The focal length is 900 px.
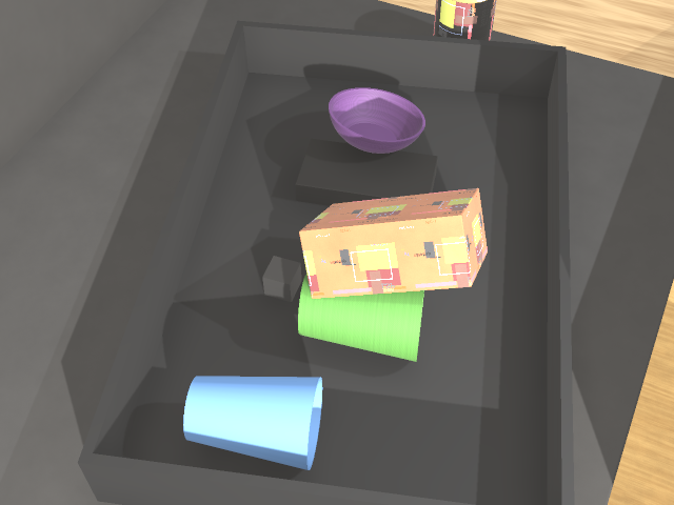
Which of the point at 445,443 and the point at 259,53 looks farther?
the point at 259,53

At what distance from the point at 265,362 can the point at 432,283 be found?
0.191 metres

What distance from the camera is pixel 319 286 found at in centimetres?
83.4

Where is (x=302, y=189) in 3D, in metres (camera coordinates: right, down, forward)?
(-0.038, -0.069, 0.998)

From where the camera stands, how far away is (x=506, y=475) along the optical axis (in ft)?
2.627

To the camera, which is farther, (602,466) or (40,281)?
(40,281)

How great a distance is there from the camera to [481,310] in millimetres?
915

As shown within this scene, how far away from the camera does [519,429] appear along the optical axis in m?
0.829

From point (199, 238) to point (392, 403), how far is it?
289mm

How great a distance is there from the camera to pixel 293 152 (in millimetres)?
1066

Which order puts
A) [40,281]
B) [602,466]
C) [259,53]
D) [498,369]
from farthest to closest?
[259,53]
[40,281]
[498,369]
[602,466]

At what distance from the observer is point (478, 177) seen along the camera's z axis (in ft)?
3.396

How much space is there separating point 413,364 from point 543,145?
348 mm

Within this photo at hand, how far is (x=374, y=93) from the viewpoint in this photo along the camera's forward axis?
3.458 feet

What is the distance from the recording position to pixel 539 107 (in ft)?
3.639

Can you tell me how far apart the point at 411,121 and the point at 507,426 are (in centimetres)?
38.2

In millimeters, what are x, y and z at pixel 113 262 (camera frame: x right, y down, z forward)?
(-240, 11, 967)
